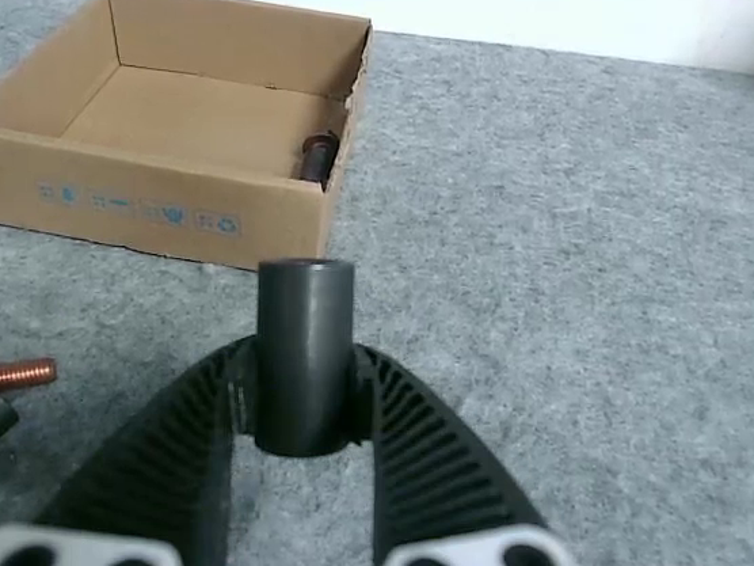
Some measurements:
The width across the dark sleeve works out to 2 cm.
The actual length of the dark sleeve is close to 4 cm.
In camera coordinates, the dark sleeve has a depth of 11 cm.
